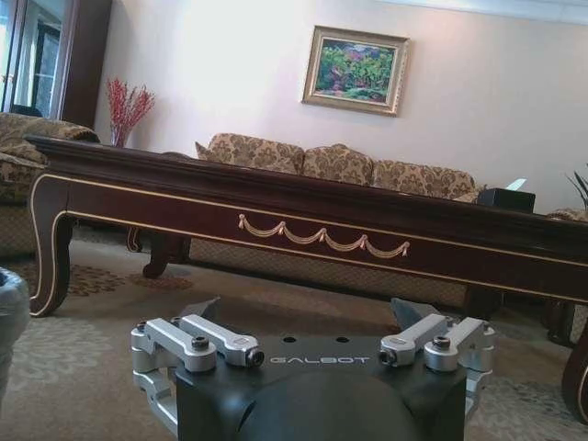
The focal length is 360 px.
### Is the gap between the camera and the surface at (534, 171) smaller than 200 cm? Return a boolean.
false

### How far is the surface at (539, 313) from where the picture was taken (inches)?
roughly 97.7 in

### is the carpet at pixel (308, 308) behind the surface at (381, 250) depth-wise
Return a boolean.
true

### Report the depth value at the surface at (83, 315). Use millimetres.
roughly 1092 mm

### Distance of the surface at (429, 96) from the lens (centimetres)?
roughly 295.8 cm

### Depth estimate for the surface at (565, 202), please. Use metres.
roughly 2.858 m

